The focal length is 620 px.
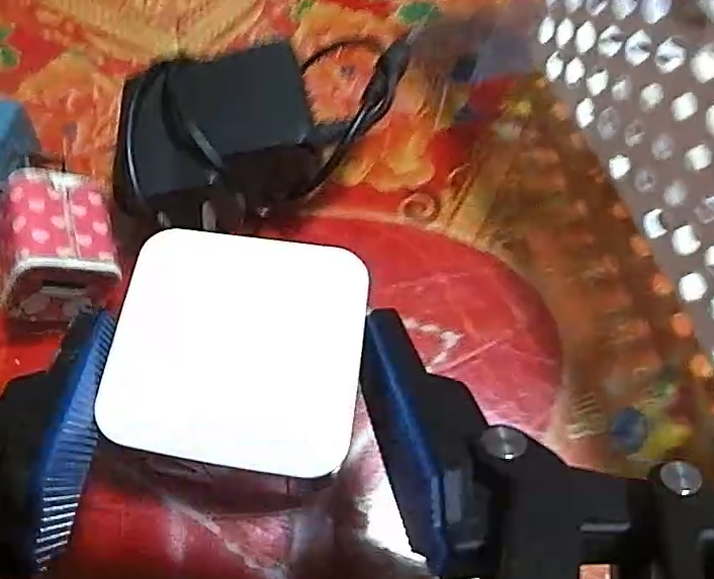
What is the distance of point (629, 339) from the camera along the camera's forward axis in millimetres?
181

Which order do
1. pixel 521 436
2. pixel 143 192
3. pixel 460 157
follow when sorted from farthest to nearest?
pixel 460 157, pixel 143 192, pixel 521 436

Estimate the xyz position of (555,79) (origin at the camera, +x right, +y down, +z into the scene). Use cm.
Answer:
(7.5, -7.2, 20.9)

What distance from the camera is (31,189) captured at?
0.14 m

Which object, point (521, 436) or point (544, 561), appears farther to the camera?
point (521, 436)

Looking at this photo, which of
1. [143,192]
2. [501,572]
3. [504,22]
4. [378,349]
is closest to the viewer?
[501,572]

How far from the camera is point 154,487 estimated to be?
145mm

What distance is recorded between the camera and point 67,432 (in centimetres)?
8.2

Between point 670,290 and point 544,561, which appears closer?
point 544,561

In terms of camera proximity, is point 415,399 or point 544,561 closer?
point 544,561

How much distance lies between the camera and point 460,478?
79mm

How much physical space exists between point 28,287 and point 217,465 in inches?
2.80

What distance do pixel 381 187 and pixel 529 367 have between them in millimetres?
73

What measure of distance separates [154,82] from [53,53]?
3.52 inches

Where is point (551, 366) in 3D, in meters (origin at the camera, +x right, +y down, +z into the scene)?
(0.057, 0.024, 0.174)

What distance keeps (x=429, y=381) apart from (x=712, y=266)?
108 millimetres

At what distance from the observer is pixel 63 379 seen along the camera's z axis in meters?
0.09

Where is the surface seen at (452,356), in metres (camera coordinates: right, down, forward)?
(0.027, 0.019, 0.172)

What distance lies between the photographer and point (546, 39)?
20.6 cm

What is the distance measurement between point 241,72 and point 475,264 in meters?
0.09

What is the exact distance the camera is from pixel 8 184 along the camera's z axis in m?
0.14

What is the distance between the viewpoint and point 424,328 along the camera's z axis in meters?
0.18

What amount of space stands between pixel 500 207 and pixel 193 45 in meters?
0.13
